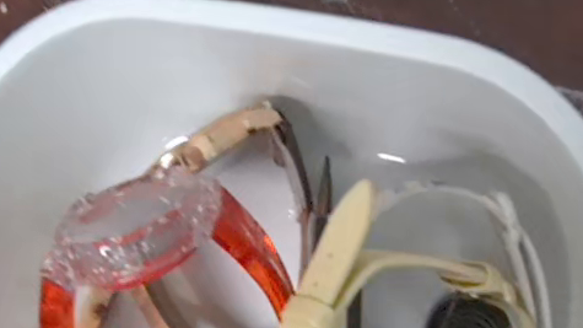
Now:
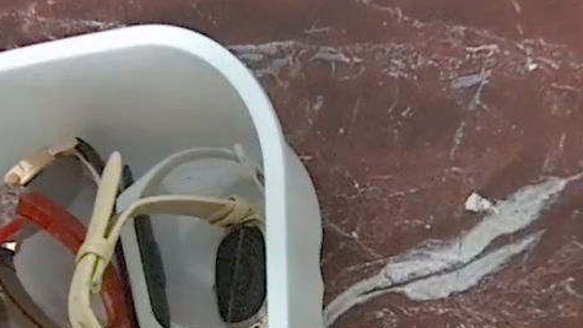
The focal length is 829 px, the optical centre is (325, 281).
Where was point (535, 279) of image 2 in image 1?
out of view
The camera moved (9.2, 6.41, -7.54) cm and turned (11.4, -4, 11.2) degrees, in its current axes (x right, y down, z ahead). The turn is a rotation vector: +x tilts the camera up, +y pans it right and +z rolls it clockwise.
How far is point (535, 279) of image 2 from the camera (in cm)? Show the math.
In image 1: out of view, so can't triangulate
Depth by eye ≈ 26.0 cm
